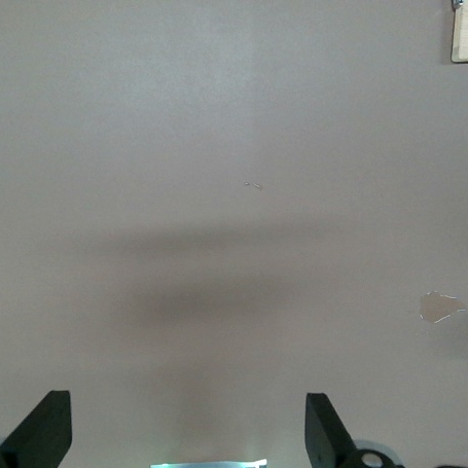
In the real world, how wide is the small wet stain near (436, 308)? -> It measures about 5.6 cm.
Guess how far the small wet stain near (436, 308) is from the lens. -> 59.4 cm or so.
